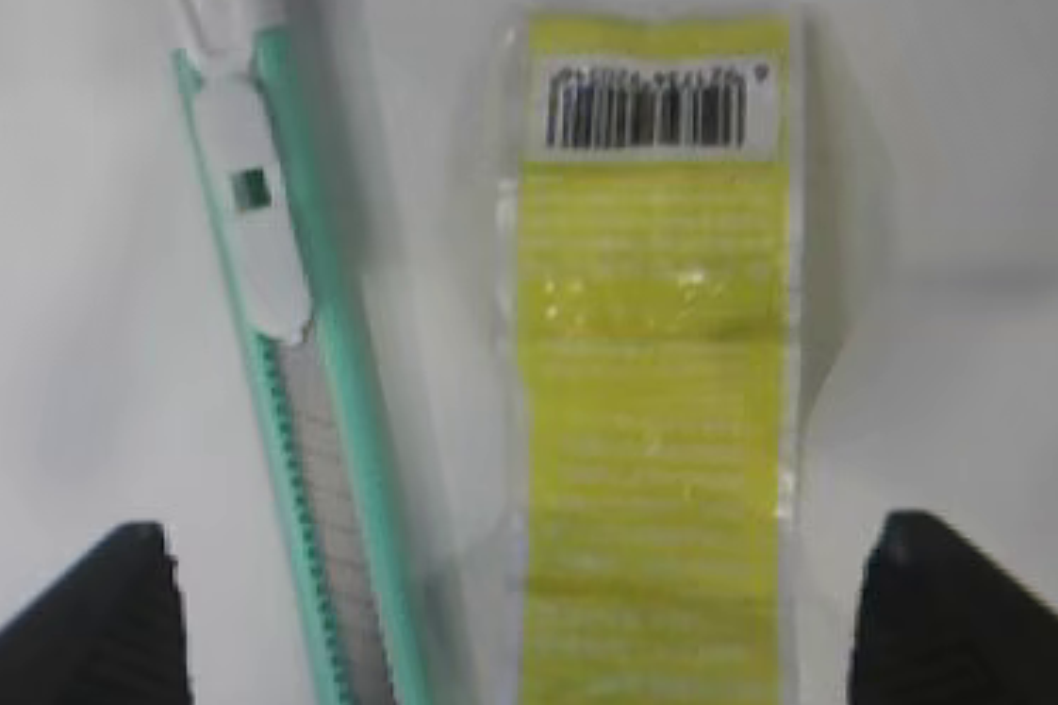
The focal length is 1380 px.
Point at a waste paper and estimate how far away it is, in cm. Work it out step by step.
Location: (652, 494)
Endpoints: (527, 502), (790, 502)
Size in pixels = 790 - 527 = 263 px
True size: about 3.5 cm
Distance from the camera = focal length * true size / size in pixels = 1380 * 3.5 / 263 = 18.4 cm
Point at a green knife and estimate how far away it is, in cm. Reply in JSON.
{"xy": [306, 420], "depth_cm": 18.5}
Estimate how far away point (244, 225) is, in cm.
17.8
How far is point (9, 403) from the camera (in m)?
0.198
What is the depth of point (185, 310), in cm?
19.3
